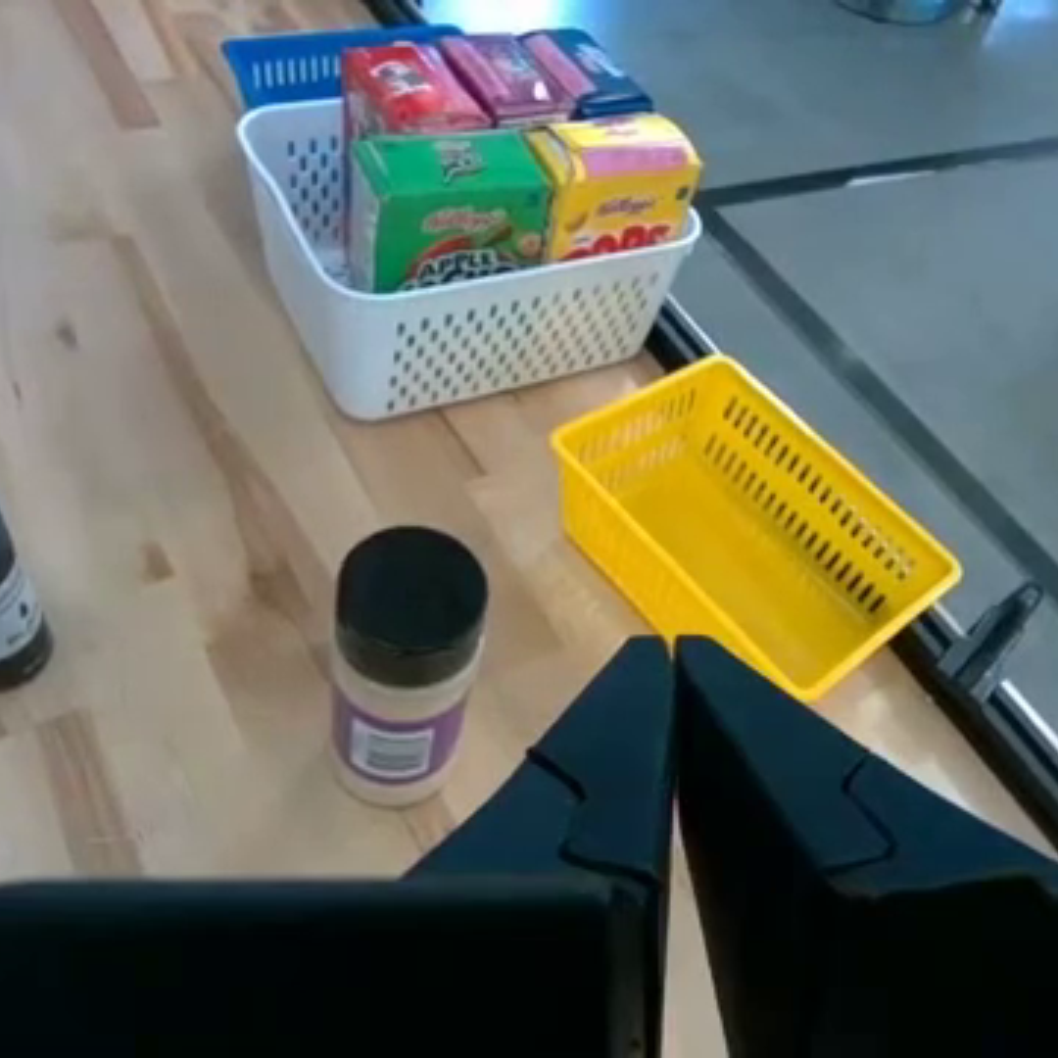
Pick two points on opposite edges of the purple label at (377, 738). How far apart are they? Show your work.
Actual size ≈ 4.1 cm
Edge pixels: (334, 736), (457, 742)
Apparent size = √((457 − 334)² + (742 − 736)²) = 123 px
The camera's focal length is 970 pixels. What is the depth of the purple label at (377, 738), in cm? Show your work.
Distance = focal length × actual size ÷ apparent size = 970 × 4.1 ÷ 123 = 32.3 cm
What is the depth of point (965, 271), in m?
2.25
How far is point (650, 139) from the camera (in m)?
0.42
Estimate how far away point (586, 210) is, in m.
0.42
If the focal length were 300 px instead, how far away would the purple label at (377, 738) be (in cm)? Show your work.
Distance = focal length × actual size ÷ apparent size = 300 × 4.1 ÷ 123 = 10.0 cm
